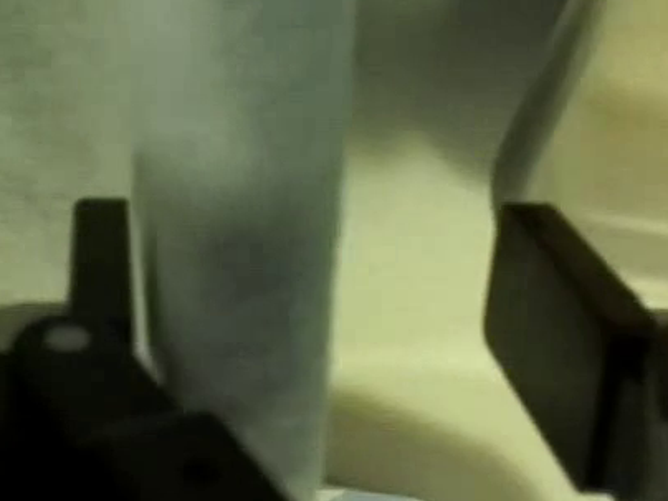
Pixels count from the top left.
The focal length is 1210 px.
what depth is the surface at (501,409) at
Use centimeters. 26.1 centimeters
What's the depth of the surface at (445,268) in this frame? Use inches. 9.3 inches
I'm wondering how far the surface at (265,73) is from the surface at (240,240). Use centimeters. 2.0 centimeters
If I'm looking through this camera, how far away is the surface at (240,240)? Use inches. 4.9 inches
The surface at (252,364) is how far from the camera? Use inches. 5.3 inches
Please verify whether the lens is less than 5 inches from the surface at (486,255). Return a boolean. false
